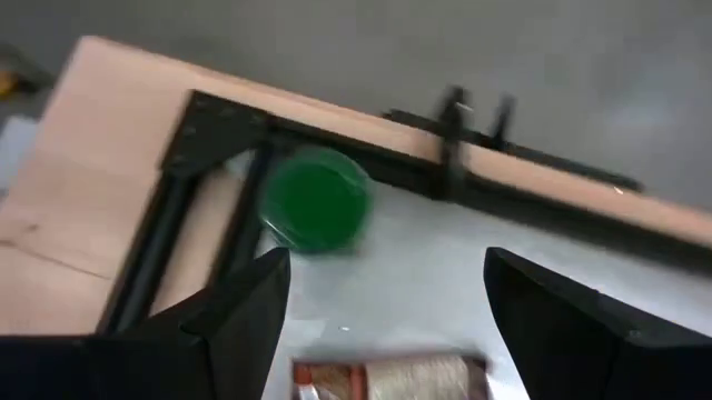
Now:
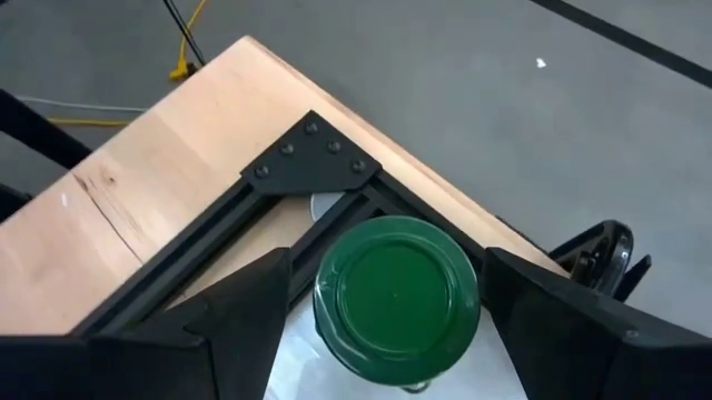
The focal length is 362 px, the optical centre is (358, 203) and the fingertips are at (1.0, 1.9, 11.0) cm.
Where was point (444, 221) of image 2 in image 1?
[341, 137]
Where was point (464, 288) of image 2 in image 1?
[359, 183]
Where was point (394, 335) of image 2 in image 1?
[329, 223]
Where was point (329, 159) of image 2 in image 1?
[227, 125]
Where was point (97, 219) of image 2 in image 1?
[43, 266]
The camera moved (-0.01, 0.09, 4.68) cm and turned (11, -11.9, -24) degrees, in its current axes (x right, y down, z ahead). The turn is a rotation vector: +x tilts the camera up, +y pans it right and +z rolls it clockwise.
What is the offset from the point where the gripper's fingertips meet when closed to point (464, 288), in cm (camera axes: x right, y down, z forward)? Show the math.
Match in image 1: (359, 183)
Lens distortion: small
Corrected for the turn = (359, 183) rotated by (-11, 11.9, 24) degrees = (427, 270)
Parallax in x = 427 − 464 = -37 px
Pixels from centre = 427 − 358 = 69 px
Depth = (focal length × move right − pixels from centre × move ahead) ÷ parallax = (362 × (-0.01) − 69 × 4.68) ÷ (-37) = (-3.62 − 322.92) ÷ (-37) = -326.54 ÷ (-37) = 8.8 cm
Right of the camera = (x − centre x) × depth ÷ focal length = (464 − 358) × 8.8 ÷ 362 = 2.6 cm
Down from the camera = (y − centre y) × depth ÷ focal length = (288 − 203) × 8.8 ÷ 362 = 2.1 cm
Offset = (right, down, depth) − fingertips = (2.6, 2.1, 8.8) − (1.0, 1.9, 11.0) = (1.6, 0.2, -2.2) cm
Would the fingertips close on that exact spot? yes
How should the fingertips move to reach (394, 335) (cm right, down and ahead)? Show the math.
Match in image 1: (329, 223)
Lens distortion: small
Corrected for the turn = (329, 223) rotated by (-11, 11.9, 24) degrees = (382, 294)
Parallax in y = 294 − 335 = -41 px
Pixels from centre = 294 − 203 = 91 px
Depth = (focal length × move down − pixels from centre × move ahead) ÷ parallax = (362 × 0.09 − 91 × 4.68) ÷ (-41) = (32.58 − 425.88) ÷ (-41) = -393.3 ÷ (-41) = 9.6 cm
Right of the camera = (x − centre x) × depth ÷ focal length = (394 − 358) × 9.6 ÷ 362 = 1.0 cm
Down from the camera = (y − centre y) × depth ÷ focal length = (335 − 203) × 9.6 ÷ 362 = 3.5 cm
Offset = (right, down, depth) − fingertips = (1.0, 3.5, 9.6) − (1.0, 1.9, 11.0) = (0.0, 1.6, -1.4) cm
Would the fingertips close on that exact spot? maybe
